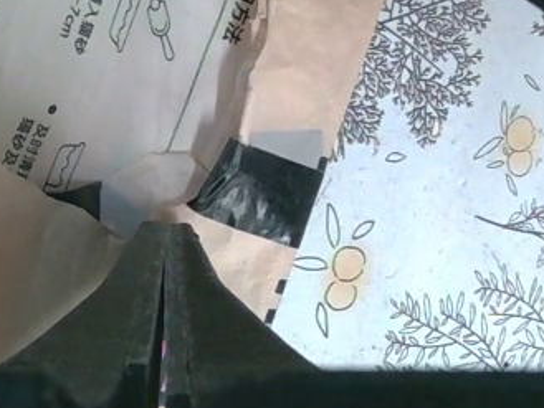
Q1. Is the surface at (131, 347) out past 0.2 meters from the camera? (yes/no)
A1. no

